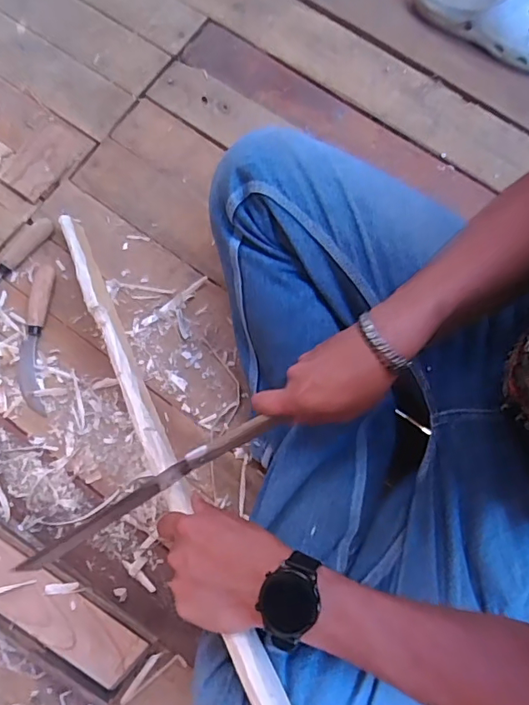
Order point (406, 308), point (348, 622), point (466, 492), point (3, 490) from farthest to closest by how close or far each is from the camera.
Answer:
point (3, 490) → point (466, 492) → point (406, 308) → point (348, 622)

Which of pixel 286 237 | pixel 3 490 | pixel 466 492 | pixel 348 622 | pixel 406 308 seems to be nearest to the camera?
pixel 348 622

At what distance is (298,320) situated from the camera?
0.539 meters

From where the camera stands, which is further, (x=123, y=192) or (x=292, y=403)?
(x=123, y=192)

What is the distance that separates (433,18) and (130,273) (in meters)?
0.619

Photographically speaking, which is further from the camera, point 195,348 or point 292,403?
point 195,348

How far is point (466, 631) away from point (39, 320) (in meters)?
0.620

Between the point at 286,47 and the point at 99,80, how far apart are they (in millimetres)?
296

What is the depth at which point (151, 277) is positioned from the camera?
737 millimetres

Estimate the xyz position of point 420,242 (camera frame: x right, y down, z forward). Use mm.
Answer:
(161, -114, 521)

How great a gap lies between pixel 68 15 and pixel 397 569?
0.921m

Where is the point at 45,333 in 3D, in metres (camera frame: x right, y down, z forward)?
(-0.300, -0.025, 0.709)

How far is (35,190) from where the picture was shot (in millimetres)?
757

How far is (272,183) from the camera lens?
506mm

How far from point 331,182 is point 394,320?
0.187 metres

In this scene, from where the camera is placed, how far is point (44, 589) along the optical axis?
23.02 inches

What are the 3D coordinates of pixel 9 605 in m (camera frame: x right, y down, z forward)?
(-0.286, 0.284, 0.574)

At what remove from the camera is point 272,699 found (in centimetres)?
36.0

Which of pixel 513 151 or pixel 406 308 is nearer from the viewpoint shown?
pixel 406 308

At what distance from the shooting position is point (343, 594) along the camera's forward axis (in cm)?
35.9

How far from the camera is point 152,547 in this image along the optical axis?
2.091 ft

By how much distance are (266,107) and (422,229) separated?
400mm

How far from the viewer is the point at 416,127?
2.559ft
